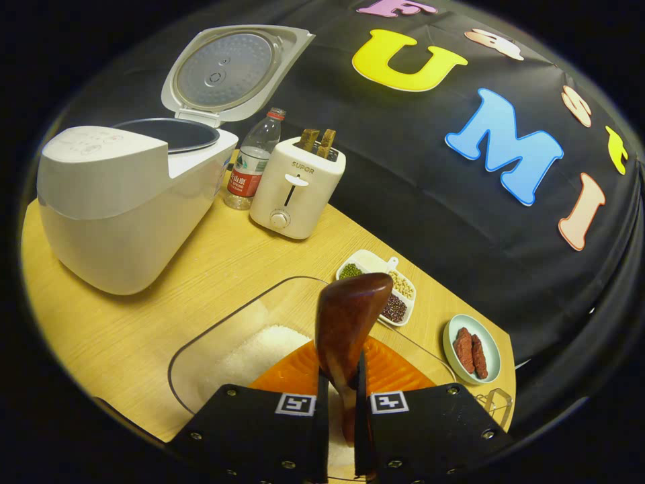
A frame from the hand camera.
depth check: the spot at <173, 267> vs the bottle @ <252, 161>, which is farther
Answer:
bottle @ <252, 161>
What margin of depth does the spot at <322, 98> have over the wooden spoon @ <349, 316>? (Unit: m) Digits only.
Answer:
0.465
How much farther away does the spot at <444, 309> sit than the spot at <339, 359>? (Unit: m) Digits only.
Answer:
0.332
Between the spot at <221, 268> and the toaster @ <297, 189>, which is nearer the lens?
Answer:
spot at <221, 268>
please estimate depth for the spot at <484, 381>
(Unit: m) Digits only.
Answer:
0.237
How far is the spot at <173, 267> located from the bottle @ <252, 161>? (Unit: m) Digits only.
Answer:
0.226
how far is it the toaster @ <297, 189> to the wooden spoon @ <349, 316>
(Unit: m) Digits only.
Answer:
0.283
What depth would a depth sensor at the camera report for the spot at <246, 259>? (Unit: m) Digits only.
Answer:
0.313
